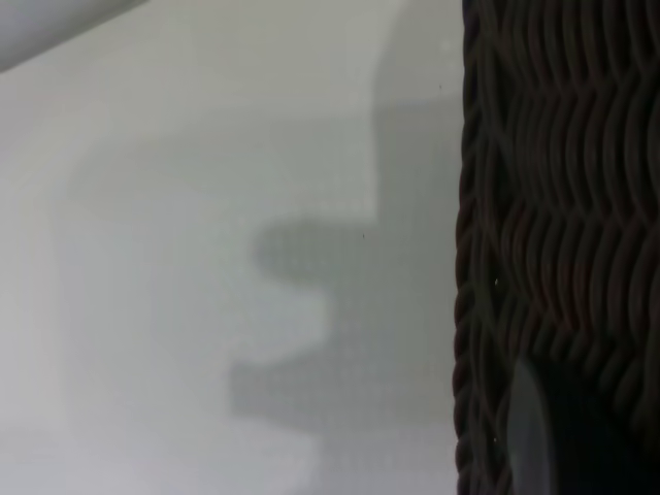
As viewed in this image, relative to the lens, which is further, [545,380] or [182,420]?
[182,420]

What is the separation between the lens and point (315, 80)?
1.105ft

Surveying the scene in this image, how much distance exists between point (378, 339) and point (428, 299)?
32 millimetres

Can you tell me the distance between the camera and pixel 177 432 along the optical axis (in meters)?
0.321

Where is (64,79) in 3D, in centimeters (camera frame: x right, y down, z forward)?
(-15.1, -9.7, 35.3)

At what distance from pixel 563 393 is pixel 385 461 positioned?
0.726 feet

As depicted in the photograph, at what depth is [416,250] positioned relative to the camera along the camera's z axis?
1.055 feet

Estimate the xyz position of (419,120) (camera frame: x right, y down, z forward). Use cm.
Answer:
(4.3, -7.0, 33.0)

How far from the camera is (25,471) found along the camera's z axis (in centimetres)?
32.3

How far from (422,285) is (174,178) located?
0.142 meters

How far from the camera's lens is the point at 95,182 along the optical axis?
1.114 ft

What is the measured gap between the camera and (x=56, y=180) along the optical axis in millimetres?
341

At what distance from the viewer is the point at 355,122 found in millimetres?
332

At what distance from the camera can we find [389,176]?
32.7cm

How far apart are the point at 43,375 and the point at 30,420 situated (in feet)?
0.076

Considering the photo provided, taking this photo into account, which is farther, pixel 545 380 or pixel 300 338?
pixel 300 338

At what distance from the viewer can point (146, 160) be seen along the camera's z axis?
0.339 meters

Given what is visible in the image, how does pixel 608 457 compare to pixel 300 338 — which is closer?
pixel 608 457

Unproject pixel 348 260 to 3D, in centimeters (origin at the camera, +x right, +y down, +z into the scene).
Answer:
(0.6, 0.3, 32.4)

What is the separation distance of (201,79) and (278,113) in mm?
47

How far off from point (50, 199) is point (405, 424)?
221 millimetres
